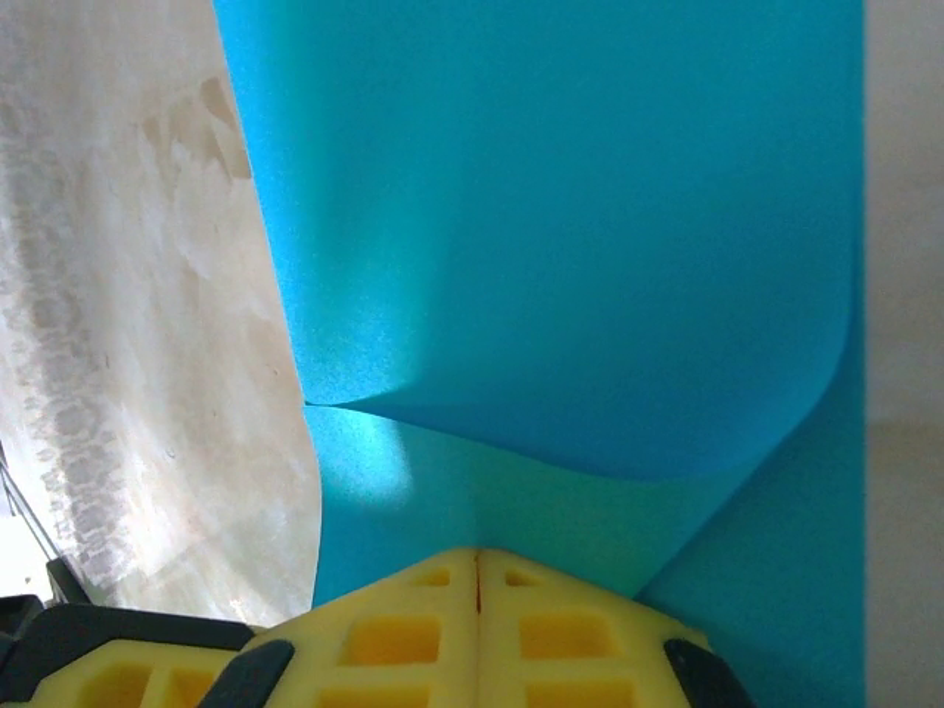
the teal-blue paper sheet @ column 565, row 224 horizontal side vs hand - right
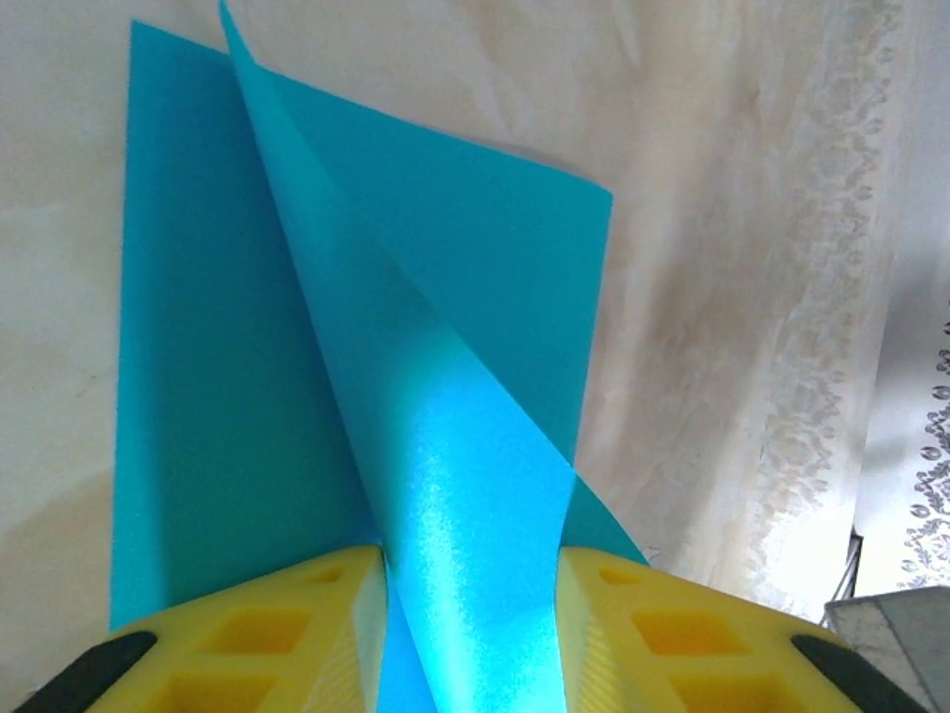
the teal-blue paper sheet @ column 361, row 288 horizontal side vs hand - left
